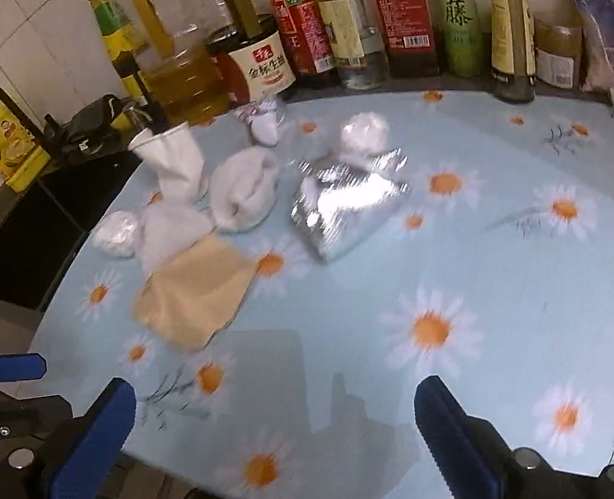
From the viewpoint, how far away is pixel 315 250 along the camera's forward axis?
0.935ft

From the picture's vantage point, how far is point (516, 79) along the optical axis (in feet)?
1.054

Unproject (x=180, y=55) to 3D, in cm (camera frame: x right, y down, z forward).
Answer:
(-16.3, -26.7, 43.2)

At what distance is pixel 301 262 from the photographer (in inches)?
11.09

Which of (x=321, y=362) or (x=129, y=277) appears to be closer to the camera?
(x=321, y=362)

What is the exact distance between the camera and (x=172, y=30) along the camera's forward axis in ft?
1.337

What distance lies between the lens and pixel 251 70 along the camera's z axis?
42.1 centimetres

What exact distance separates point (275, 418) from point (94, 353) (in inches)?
7.27

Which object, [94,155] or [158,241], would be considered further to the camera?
[94,155]

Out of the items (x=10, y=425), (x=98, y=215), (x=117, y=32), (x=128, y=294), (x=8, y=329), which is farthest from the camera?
(x=98, y=215)

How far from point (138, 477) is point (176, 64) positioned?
48.46 inches

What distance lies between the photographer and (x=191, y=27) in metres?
0.424

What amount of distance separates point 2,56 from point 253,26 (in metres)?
0.677

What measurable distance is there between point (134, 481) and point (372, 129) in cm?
128.7

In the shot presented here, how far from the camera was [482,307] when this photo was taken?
216mm

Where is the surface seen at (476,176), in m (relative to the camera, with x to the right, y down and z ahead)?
(0.145, -0.065, 0.290)

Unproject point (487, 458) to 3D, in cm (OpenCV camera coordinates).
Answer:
(4.3, 4.6, 6.8)

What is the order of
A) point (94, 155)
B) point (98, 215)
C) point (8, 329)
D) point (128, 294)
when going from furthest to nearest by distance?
point (98, 215) → point (94, 155) → point (8, 329) → point (128, 294)

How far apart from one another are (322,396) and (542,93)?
41.4 cm

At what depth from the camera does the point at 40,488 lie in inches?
1.99

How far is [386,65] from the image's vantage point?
1.380ft

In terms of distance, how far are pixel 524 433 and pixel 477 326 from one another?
0.073 metres

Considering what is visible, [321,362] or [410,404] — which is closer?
[410,404]
